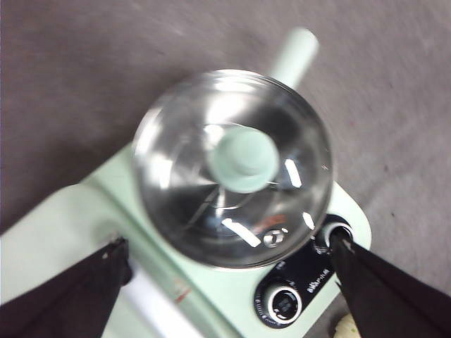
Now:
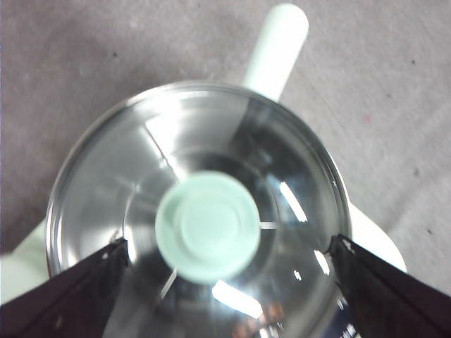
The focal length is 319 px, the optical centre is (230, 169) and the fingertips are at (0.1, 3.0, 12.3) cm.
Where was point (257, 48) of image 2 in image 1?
[279, 57]
